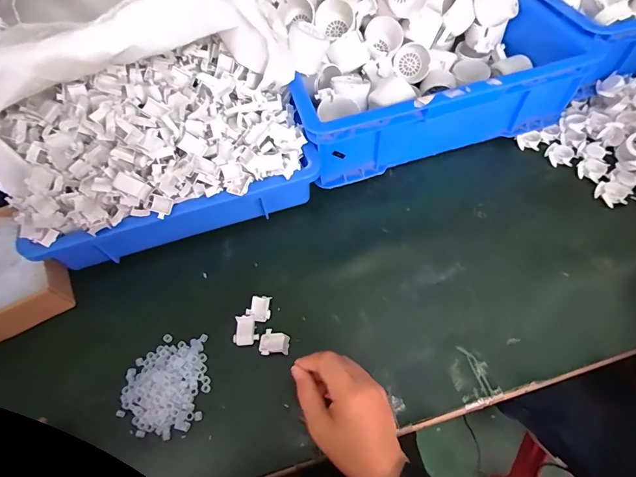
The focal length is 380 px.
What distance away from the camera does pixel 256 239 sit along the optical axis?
0.516 meters

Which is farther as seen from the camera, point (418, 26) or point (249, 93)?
point (418, 26)

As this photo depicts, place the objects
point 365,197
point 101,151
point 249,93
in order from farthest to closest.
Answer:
point 365,197, point 249,93, point 101,151

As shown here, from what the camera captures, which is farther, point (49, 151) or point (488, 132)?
point (488, 132)

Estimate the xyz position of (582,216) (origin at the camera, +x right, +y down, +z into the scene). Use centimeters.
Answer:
(35.9, -2.9, 51.6)

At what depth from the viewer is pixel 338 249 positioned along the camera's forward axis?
51.3 cm

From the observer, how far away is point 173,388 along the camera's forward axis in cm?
41.3

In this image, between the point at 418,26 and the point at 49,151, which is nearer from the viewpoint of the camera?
the point at 49,151

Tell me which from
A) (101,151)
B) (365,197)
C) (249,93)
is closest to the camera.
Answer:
(101,151)

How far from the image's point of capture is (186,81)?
1.517 ft

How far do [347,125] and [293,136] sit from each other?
0.236 ft

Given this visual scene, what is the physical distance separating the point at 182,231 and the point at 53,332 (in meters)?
0.204

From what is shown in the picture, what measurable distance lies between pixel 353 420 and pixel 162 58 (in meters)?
0.455

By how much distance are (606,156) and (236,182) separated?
53.7 centimetres

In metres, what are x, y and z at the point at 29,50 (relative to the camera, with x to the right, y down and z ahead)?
(-0.283, -0.184, 0.369)

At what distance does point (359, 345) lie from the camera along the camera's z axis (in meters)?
0.442

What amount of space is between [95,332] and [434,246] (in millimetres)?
452

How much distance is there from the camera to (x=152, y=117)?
1.413ft

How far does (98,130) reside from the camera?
16.56 inches

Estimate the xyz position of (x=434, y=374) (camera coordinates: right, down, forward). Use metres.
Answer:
(0.129, 0.151, 0.420)

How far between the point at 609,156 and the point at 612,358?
1.023ft

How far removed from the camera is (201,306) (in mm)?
472

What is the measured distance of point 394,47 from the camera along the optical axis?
0.595 m
